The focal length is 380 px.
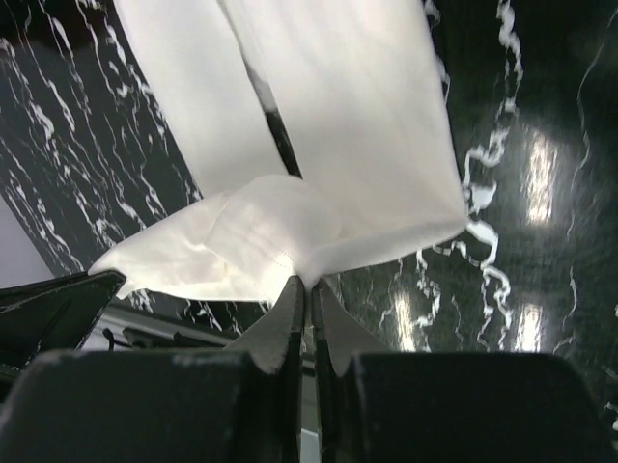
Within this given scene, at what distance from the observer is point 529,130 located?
0.713 ft

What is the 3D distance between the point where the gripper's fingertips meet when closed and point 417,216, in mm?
143

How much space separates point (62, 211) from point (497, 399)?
2.064 feet

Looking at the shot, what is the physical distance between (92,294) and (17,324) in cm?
4.5

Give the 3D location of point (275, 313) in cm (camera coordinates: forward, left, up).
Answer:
(10.2, 1.0, -2.1)

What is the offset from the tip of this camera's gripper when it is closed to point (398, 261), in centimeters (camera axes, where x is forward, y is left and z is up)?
(16.0, -7.1, -0.2)

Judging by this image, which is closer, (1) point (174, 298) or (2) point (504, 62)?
(2) point (504, 62)

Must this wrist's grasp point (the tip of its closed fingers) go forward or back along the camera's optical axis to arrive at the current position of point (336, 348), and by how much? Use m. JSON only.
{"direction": "back", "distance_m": 0.071}

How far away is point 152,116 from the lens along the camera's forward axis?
353 mm

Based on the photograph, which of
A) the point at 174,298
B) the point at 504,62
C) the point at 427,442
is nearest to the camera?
the point at 427,442

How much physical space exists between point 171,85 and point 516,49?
0.254 m

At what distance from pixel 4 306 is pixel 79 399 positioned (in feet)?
0.912

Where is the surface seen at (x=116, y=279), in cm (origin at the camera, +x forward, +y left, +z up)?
(27.6, 14.4, -3.2)

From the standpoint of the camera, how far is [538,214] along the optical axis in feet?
0.783

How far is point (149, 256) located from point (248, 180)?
10.3 centimetres

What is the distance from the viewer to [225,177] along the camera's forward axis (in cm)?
33.2

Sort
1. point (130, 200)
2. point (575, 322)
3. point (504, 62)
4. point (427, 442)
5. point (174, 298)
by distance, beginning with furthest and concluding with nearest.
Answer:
point (174, 298), point (130, 200), point (575, 322), point (504, 62), point (427, 442)

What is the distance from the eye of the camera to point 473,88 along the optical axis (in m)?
0.219

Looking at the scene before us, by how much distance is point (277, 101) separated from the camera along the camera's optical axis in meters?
0.277

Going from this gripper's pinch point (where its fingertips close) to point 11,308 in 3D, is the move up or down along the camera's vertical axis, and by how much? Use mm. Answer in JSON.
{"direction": "down", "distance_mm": 27}

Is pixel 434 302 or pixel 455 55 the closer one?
pixel 455 55

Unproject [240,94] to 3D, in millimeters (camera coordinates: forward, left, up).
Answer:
(287, 55, 108)

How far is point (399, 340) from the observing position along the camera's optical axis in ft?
1.168

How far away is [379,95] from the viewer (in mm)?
241

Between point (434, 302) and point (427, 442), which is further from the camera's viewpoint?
point (434, 302)

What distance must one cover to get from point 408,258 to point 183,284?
6.75 inches

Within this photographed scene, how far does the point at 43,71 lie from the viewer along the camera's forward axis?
393 mm
